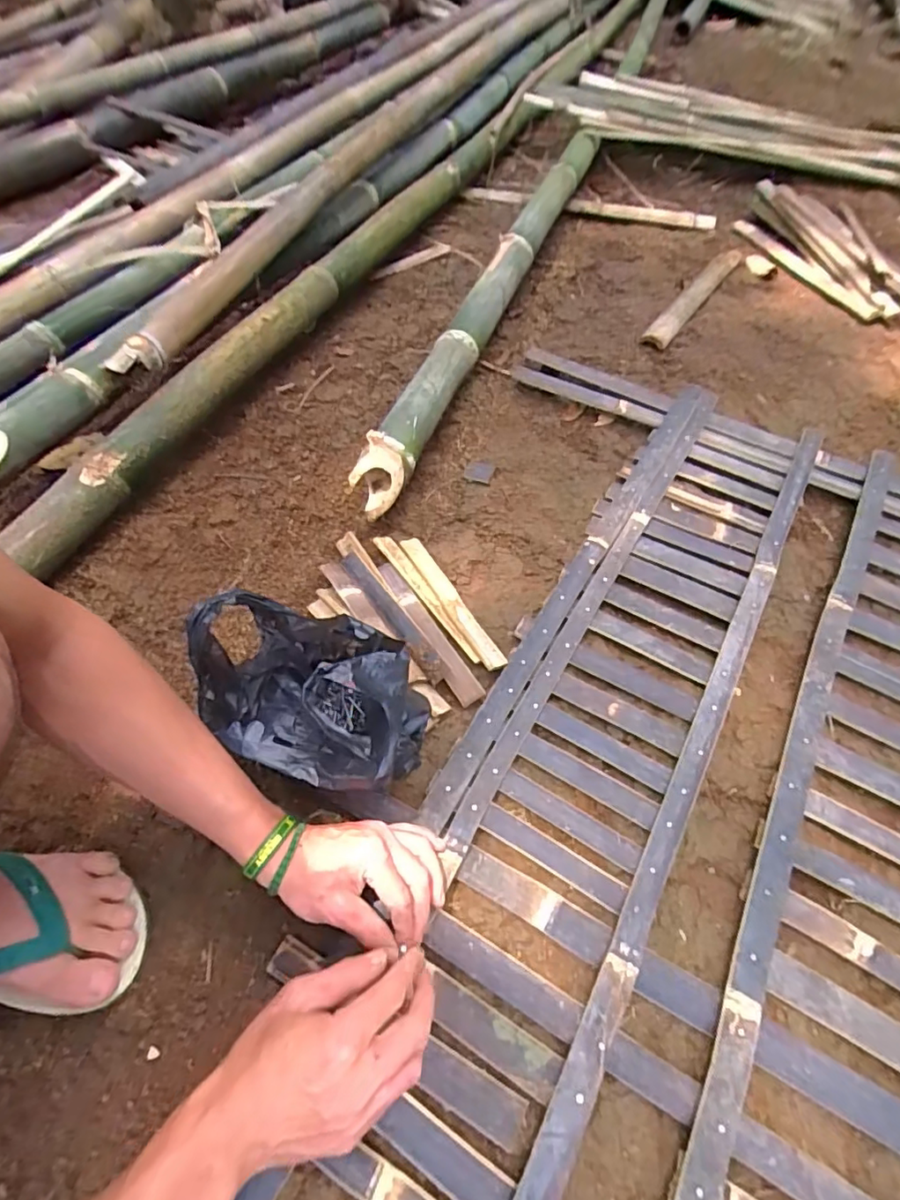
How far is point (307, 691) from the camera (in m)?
0.429
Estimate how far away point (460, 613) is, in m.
0.640
